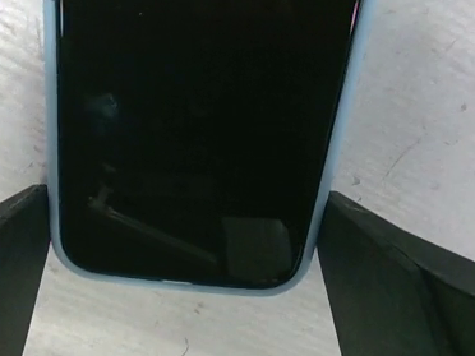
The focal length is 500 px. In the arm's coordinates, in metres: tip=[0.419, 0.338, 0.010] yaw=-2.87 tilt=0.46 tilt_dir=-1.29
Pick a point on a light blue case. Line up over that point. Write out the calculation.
Light blue case: at (52, 123)
Where the gripper would land: (182, 196)
Offset right in the image: about -0.032 m
Offset up in the image: about 0.029 m
Image right, in the arm's axes = (cos(yaw), sin(yaw)) = (cos(-2.87), sin(-2.87)) = (-0.963, -0.268)
Image up, in the arm's axes = (-sin(yaw), cos(yaw)) = (0.268, -0.963)
Move = offset right * image right + offset up * image up = -0.032 * (-0.963, -0.268) + 0.029 * (0.268, -0.963) = (0.039, -0.019) m
Target = tip + move = (0.419, 0.338) + (0.039, -0.019) = (0.458, 0.319) m
Length of the move = sqrt(0.039^2 + (-0.019)^2) = 0.043 m
Lined up to begin with (within 0.02 m)? 0.043 >= 0.02, so no
